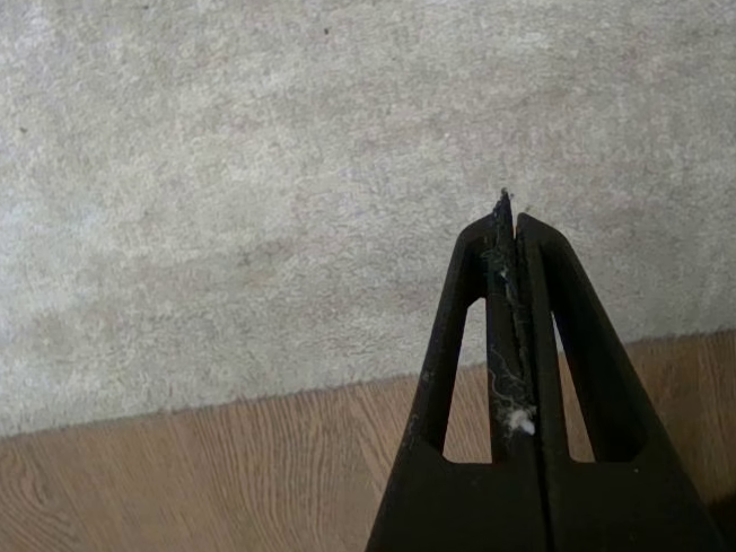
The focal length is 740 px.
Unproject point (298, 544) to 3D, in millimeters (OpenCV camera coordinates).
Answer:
(-57, 222, 608)

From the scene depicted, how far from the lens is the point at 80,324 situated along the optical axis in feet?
1.75

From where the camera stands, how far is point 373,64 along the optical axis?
428 mm

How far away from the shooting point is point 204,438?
57.3 centimetres

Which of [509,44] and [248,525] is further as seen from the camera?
[248,525]

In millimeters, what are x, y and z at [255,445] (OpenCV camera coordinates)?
(-85, 130, 568)

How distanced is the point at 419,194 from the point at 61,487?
0.39 m

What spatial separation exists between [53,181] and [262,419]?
0.718 ft

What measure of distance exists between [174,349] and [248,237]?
107 millimetres

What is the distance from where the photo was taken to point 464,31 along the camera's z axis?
1.358ft

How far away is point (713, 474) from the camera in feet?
1.74

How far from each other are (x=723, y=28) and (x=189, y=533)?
54.7 cm

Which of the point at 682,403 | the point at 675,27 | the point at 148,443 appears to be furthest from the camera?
the point at 148,443

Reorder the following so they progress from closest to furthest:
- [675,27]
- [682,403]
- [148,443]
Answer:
[675,27] → [682,403] → [148,443]

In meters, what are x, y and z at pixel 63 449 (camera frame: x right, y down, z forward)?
(-0.239, 0.138, 0.600)

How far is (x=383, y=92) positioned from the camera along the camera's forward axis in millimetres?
434

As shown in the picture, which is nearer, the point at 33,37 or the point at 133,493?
the point at 33,37

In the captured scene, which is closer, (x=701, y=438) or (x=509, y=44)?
(x=509, y=44)

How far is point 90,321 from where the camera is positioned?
53.0 cm

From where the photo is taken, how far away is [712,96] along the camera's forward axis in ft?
1.34

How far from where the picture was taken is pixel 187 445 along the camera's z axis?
578mm

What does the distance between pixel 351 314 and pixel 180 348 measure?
0.13m

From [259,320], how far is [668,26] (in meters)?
0.32
